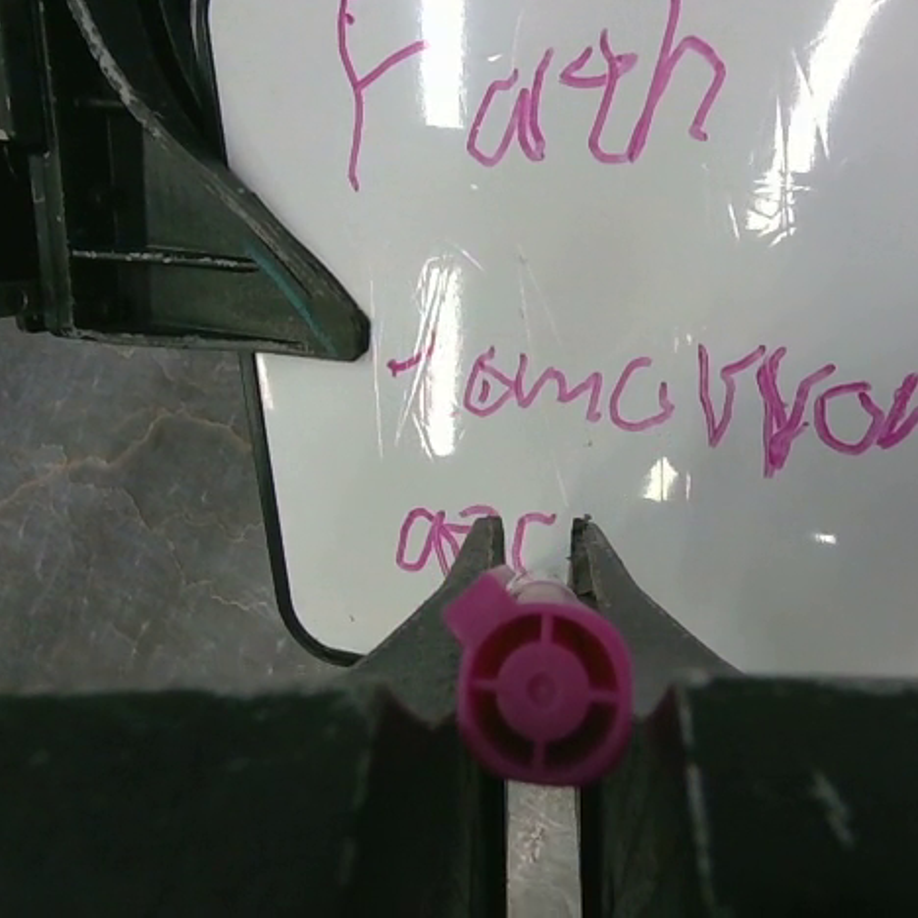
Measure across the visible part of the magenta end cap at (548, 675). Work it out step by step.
Real size ≈ 1.4 cm
Opposite edges: (458, 687), (631, 665)
Size in pixels = sqrt((631 - 458)^2 + (687 - 665)^2) = 174 px
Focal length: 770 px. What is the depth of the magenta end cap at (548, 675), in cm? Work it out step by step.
Depth = focal length * real size / size in pixels = 770 * 1.4 / 174 = 6.2 cm
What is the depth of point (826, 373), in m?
0.175
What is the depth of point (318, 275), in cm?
20.9
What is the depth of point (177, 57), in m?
0.216
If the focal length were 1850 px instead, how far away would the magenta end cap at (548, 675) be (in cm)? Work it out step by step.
Depth = focal length * real size / size in pixels = 1850 * 1.4 / 174 = 14.9 cm
